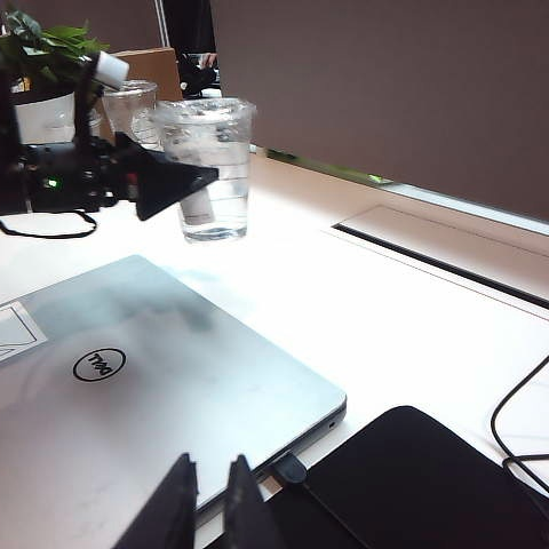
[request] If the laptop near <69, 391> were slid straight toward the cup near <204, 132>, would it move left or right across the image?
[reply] right
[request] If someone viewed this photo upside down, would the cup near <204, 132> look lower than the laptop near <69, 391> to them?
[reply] yes
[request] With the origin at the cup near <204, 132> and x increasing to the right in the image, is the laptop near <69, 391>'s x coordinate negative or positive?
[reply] negative
